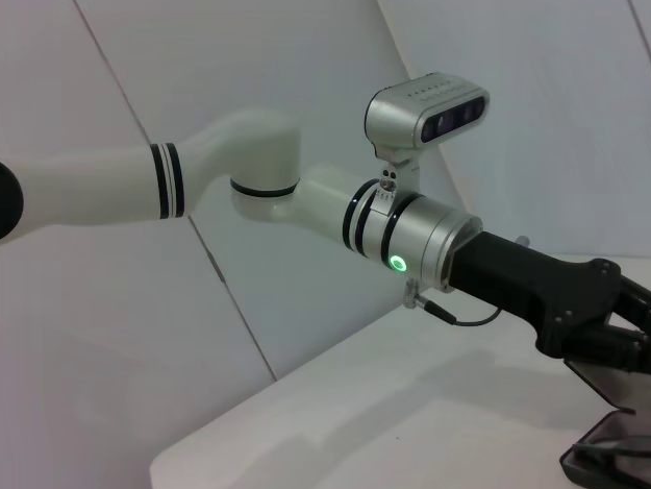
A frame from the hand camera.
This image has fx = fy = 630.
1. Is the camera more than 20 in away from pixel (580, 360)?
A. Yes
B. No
B
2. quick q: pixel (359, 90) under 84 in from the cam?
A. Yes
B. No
A
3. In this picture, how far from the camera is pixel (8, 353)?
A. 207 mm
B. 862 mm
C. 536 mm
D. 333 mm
B
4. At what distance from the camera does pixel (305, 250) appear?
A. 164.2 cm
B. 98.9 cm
B
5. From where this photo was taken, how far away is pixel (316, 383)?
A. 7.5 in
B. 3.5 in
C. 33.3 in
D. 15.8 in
C
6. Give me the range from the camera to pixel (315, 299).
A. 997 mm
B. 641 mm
A
